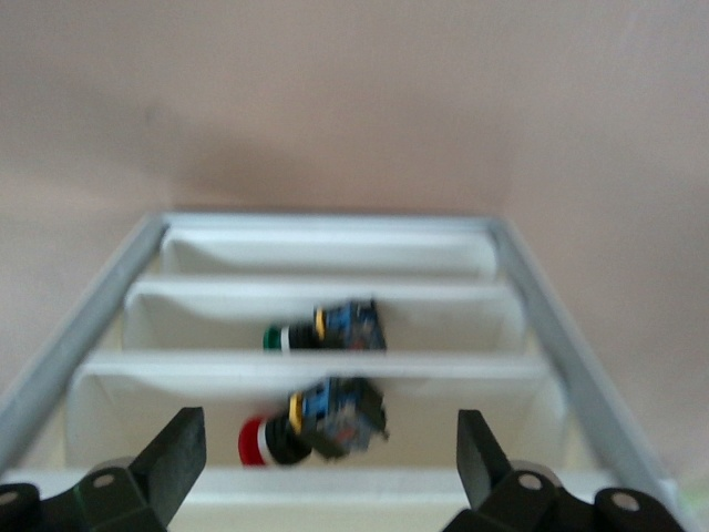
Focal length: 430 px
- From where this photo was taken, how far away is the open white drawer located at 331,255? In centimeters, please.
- 34.4cm
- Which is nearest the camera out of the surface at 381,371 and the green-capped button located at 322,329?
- The surface at 381,371
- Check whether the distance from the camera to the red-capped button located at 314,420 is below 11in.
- Yes
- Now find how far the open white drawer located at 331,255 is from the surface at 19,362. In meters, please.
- 0.379m
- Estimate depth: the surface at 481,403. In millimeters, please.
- 247mm
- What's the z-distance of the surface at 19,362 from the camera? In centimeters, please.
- 45.9cm
